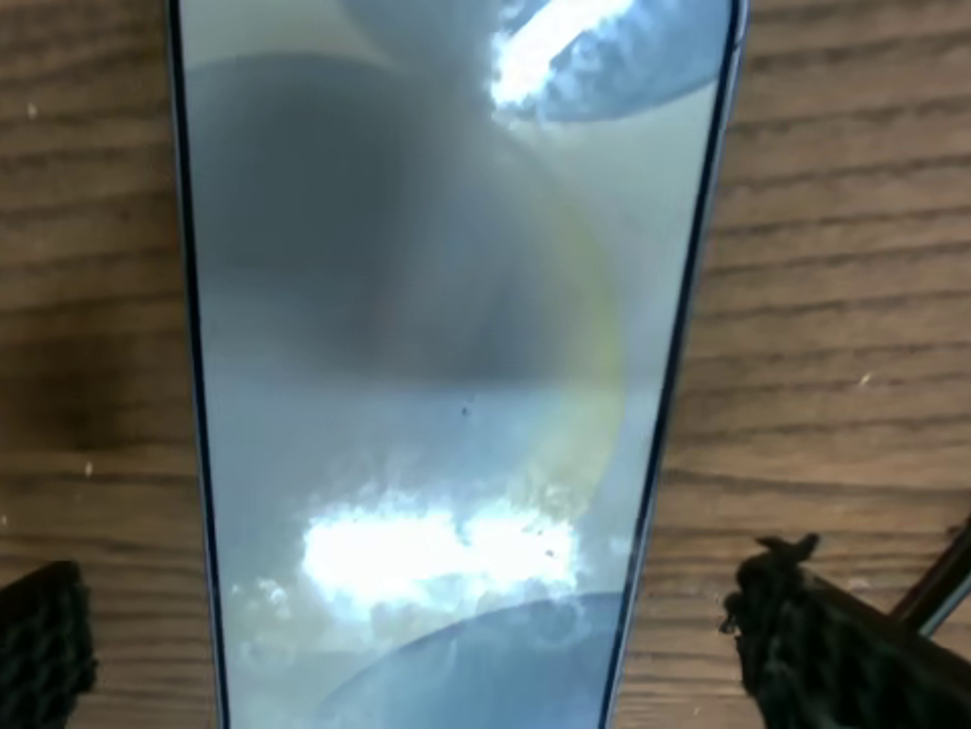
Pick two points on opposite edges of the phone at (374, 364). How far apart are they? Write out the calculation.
Actual span ~ 7.5 cm
Endpoints: (193, 364), (676, 364)
Apparent span = 676 - 193 = 483 px
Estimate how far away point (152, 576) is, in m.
0.12
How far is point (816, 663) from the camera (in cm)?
8.0
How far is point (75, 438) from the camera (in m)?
0.11
